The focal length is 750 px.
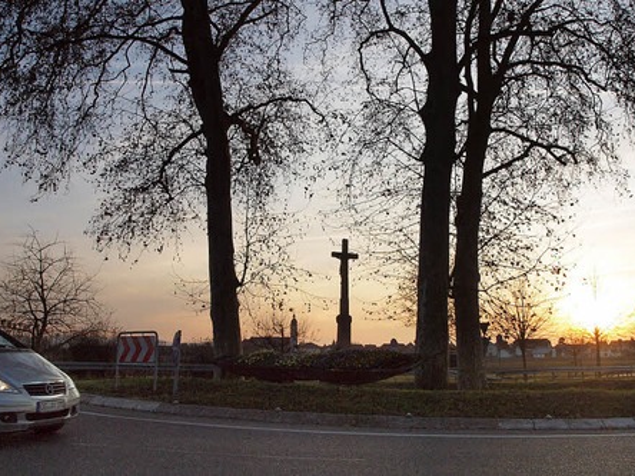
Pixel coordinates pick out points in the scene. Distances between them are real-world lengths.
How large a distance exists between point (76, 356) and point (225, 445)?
27.8m

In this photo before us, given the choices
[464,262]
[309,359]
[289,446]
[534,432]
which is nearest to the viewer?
[289,446]

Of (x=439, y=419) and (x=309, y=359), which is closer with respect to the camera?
(x=439, y=419)

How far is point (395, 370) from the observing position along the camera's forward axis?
14.0m

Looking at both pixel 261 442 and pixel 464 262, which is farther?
pixel 464 262

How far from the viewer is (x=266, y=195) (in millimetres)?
19815

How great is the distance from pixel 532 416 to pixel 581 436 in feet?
4.76

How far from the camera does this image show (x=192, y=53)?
17.9 m

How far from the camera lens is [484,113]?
17.8 meters

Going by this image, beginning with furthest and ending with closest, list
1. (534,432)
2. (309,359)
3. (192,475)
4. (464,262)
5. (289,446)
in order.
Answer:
(464,262) → (309,359) → (534,432) → (289,446) → (192,475)

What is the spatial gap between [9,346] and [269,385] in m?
4.70

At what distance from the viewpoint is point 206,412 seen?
37.9 feet

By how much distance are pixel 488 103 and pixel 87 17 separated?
31.5 feet

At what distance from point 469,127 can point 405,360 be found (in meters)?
6.76

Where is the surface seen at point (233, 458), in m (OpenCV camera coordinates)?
(-0.86, 2.28, 7.77)

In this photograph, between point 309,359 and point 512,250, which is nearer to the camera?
point 309,359

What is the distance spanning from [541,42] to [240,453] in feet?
44.8

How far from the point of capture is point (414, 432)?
9.77m

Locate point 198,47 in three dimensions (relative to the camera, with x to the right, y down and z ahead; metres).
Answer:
(-2.79, -4.47, 17.67)

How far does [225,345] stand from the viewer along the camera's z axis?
16.4 metres

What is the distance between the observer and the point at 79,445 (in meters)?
8.48

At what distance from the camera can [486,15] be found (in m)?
18.5

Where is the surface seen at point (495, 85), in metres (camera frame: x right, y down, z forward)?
(4.33, -3.72, 17.91)
